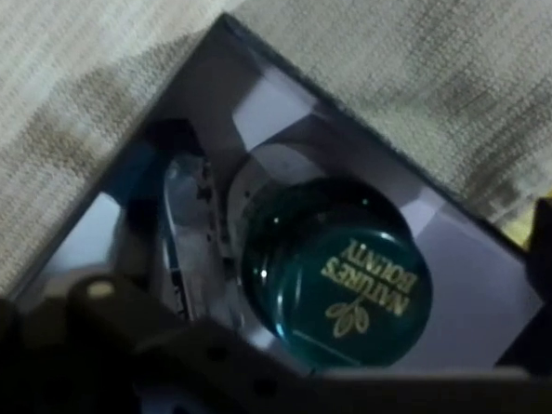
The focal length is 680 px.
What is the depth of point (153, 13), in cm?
25.6
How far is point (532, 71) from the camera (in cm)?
25.3
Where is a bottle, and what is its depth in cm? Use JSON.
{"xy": [335, 286], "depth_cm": 16.3}
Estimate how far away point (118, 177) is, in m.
0.26
